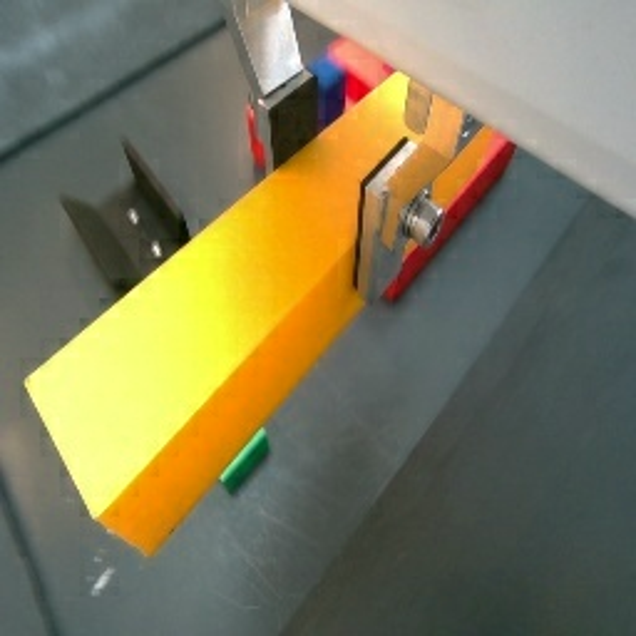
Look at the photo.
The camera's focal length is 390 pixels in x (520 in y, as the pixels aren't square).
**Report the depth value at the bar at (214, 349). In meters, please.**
0.112 meters

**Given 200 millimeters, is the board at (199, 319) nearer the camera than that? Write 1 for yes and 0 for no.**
1

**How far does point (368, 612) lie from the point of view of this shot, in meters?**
0.248 meters

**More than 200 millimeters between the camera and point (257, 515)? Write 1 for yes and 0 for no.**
1

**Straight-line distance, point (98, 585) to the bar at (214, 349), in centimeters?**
27.7 centimeters

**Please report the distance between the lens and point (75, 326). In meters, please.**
0.393 meters

